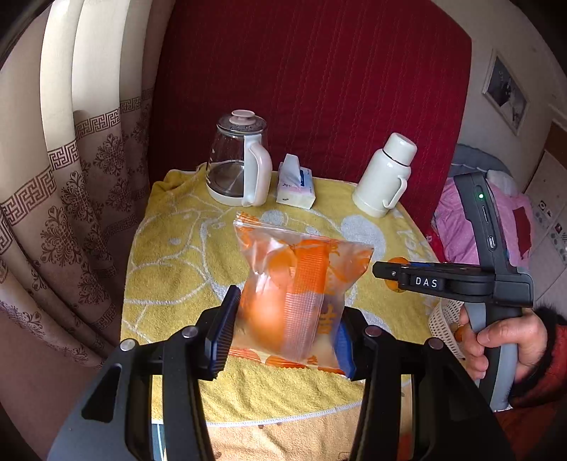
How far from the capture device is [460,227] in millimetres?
1089

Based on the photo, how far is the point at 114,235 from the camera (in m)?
0.64

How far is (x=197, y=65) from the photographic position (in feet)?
2.27

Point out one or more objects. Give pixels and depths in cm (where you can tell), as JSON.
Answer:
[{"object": "clear plastic bag", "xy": [297, 294]}, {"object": "yellow towel", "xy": [169, 270], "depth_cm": 35.1}]

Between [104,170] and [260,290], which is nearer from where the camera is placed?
[260,290]

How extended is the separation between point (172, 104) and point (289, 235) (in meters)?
1.02

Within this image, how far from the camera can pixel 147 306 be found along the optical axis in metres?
0.29

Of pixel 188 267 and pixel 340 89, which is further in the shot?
pixel 340 89

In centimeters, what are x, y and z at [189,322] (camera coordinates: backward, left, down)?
(-29.7, 14.2, 13.6)

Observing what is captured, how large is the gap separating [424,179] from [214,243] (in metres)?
1.29

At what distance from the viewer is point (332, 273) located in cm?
9.9

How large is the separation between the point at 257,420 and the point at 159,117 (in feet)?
3.69

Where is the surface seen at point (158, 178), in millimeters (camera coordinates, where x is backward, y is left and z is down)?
(-968, 629, -284)

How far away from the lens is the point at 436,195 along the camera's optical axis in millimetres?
1181

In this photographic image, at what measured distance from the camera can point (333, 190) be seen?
0.64 meters

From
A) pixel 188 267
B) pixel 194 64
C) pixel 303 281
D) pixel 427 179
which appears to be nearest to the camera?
pixel 303 281

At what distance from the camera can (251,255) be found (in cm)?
10.9

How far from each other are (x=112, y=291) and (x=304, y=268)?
0.74 m
